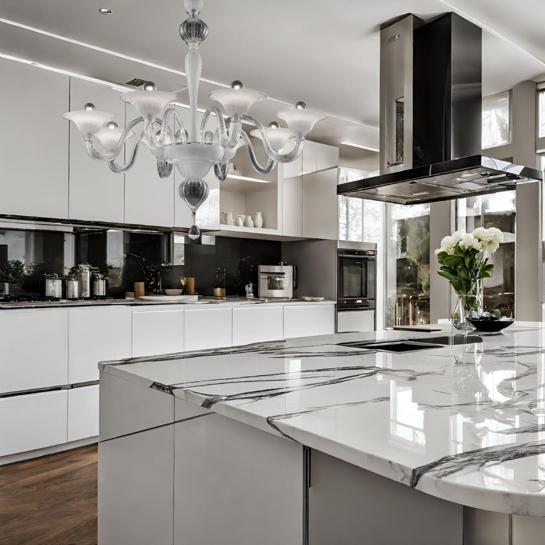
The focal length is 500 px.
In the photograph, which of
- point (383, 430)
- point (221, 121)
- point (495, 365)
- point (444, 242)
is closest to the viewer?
point (383, 430)

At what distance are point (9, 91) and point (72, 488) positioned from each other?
250 centimetres

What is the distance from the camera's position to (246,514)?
105 centimetres

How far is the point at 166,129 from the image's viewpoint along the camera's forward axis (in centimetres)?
211

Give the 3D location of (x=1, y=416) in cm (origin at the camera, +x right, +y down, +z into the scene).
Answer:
(-164, 87, 304)

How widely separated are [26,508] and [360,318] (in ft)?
11.6

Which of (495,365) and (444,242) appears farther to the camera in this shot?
(444,242)

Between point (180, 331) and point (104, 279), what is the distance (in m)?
0.79

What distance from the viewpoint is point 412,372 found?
4.74 ft

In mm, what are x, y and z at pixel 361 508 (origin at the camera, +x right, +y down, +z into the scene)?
(162, 432, 916)

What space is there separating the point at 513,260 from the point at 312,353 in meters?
3.17

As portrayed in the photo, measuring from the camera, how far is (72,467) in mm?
2980

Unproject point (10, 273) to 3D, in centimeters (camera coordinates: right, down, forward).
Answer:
(-188, 1, 359)

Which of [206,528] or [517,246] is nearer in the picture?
[206,528]

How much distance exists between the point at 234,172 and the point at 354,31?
189 centimetres

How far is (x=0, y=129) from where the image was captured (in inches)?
128

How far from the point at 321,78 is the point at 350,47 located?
533 mm

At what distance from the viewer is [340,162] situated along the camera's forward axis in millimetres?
5980

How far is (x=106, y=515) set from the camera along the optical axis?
156 cm

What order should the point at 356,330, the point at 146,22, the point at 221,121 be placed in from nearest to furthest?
the point at 221,121
the point at 146,22
the point at 356,330

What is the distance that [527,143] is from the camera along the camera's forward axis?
4188 mm

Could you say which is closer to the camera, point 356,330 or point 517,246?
point 517,246

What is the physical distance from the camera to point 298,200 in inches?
201
